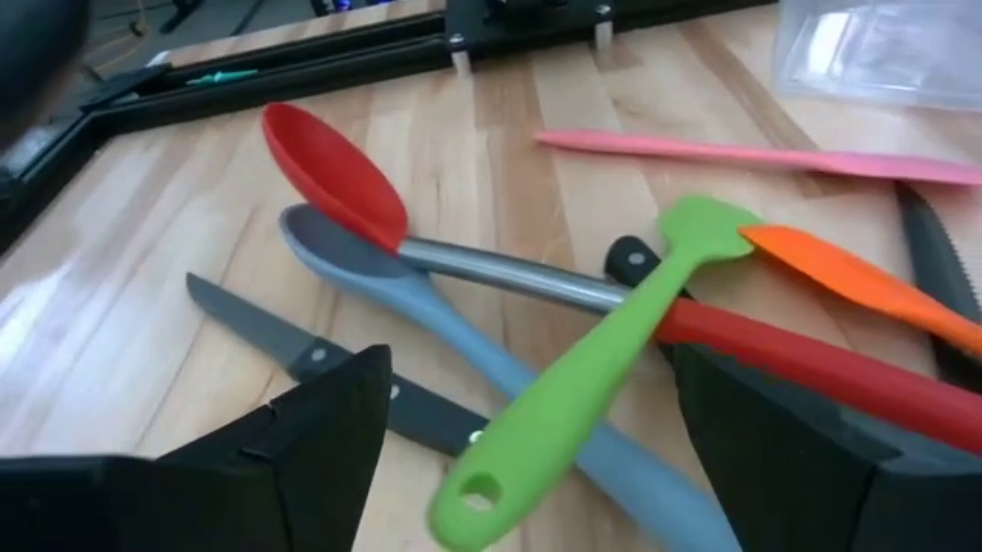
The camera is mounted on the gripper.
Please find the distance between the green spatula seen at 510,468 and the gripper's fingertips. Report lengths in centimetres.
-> 2.4 centimetres.
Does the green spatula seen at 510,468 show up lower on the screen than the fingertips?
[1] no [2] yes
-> [2] yes
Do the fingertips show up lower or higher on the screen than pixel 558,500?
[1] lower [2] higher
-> [2] higher
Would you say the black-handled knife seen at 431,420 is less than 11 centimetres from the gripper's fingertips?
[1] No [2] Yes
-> [2] Yes
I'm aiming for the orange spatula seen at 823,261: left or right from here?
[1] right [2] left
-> [1] right
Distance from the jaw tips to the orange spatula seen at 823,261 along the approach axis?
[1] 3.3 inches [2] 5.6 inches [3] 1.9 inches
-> [1] 3.3 inches
